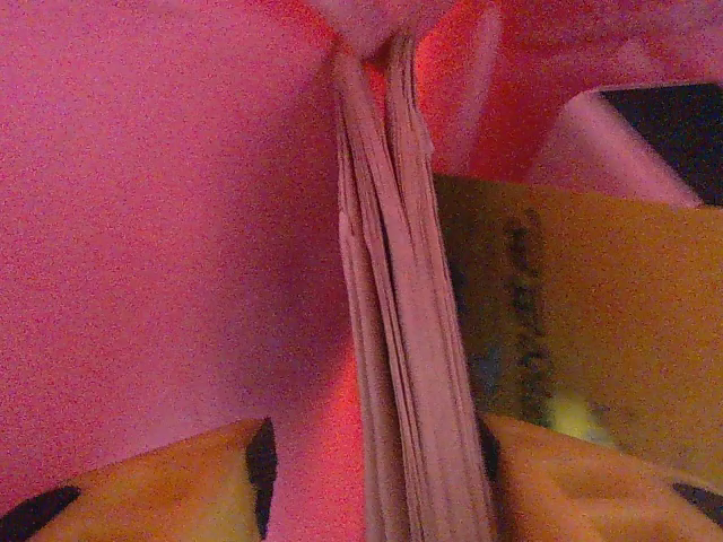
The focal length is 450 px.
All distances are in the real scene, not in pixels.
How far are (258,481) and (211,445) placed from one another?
0.050ft

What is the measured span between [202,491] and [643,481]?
63 mm

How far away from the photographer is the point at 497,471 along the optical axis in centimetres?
7.8

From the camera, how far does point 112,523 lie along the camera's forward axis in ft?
0.19

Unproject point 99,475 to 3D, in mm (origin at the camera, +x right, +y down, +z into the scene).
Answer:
(-39, 30, 66)

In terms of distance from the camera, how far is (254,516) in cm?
8.4

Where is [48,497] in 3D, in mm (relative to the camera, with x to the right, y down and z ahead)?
(-44, 31, 61)

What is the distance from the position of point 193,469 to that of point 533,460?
0.05 meters

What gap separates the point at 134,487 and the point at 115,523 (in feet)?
0.04

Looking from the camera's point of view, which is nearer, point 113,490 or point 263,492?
point 113,490

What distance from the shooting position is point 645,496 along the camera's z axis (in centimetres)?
6.0

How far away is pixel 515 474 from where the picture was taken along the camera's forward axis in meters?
0.07

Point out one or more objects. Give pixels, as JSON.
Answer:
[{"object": "lettered cover", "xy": [589, 304]}, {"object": "book", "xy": [389, 281]}]

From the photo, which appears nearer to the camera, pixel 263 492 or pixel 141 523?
pixel 141 523

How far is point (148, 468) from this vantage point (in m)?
0.07

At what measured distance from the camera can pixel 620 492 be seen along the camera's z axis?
0.07 metres

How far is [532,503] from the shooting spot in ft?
0.21
